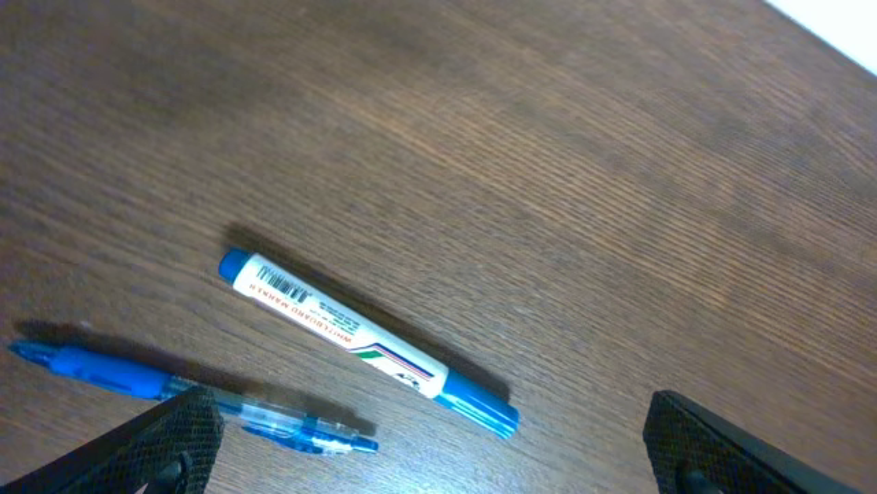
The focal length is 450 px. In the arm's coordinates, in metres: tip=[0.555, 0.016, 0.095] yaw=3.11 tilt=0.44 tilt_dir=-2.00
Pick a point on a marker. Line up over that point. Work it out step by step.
Marker: pixel (261, 280)
Where the gripper would land: (392, 320)
Error right in the picture: about -0.053 m
Error up in the picture: about 0.019 m
Picture right, in the arm's axes = (cos(yaw), sin(yaw)) = (cos(3.11), sin(3.11)) = (-1.000, 0.032)
Picture up, in the arm's axes = (-sin(yaw), cos(yaw)) = (-0.032, -1.000)
Move = error right * picture right + error up * picture up = -0.053 * (-1.000, 0.032) + 0.019 * (-0.032, -1.000) = (0.052, -0.021) m
Target = tip + move = (0.555, 0.016) + (0.052, -0.021) = (0.607, -0.005) m
Length of the move = sqrt(0.052^2 + (-0.021)^2) = 0.056 m
Already lined up (within 0.02 m)? 0.056 >= 0.02, so no
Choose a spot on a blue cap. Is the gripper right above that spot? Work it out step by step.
Blue cap: pixel (463, 397)
Where the gripper would land: (392, 320)
Error right in the picture: about 0.029 m
Error up in the picture: about -0.031 m
Picture right, in the arm's axes = (cos(yaw), sin(yaw)) = (cos(3.11), sin(3.11)) = (-1.000, 0.032)
Picture up, in the arm's axes = (-sin(yaw), cos(yaw)) = (-0.032, -1.000)
Move = error right * picture right + error up * picture up = 0.029 * (-1.000, 0.032) + (-0.031) * (-0.032, -1.000) = (-0.028, 0.032) m
Target = tip + move = (0.555, 0.016) + (-0.028, 0.032) = (0.527, 0.048) m
Length of the move = sqrt((-0.028)^2 + 0.032^2) = 0.043 m
Lined up (within 0.02 m)? 0.043 >= 0.02, so no
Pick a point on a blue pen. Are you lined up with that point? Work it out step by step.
Blue pen: pixel (315, 437)
Where the gripper would land: (392, 320)
Error right in the picture: about -0.033 m
Error up in the picture: about -0.046 m
Picture right, in the arm's axes = (cos(yaw), sin(yaw)) = (cos(3.11), sin(3.11)) = (-1.000, 0.032)
Picture up, in the arm's axes = (-sin(yaw), cos(yaw)) = (-0.032, -1.000)
Move = error right * picture right + error up * picture up = -0.033 * (-1.000, 0.032) + (-0.046) * (-0.032, -1.000) = (0.034, 0.045) m
Target = tip + move = (0.555, 0.016) + (0.034, 0.045) = (0.589, 0.061) m
Length of the move = sqrt(0.034^2 + 0.045^2) = 0.056 m
Lined up (within 0.02 m)? 0.056 >= 0.02, so no
